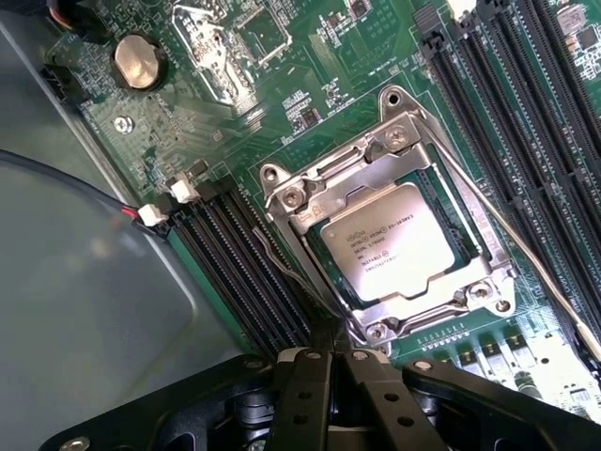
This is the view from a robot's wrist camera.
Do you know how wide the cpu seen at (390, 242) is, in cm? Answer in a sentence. The cpu seen at (390, 242) measures 4.3 cm across.
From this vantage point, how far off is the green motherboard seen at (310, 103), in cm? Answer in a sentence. The distance from the camera to the green motherboard seen at (310, 103) is 14.4 cm.
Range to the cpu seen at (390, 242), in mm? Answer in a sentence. Measured from the camera, the cpu seen at (390, 242) is 146 mm away.
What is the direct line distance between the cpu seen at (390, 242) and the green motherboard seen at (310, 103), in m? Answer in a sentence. The distance from the cpu seen at (390, 242) to the green motherboard seen at (310, 103) is 0.063 m.
